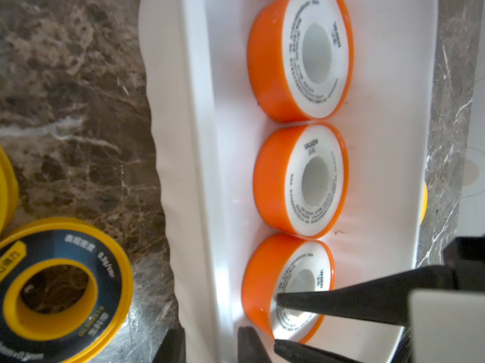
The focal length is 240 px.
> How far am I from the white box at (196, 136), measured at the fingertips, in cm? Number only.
7.4
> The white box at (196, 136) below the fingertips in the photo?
no
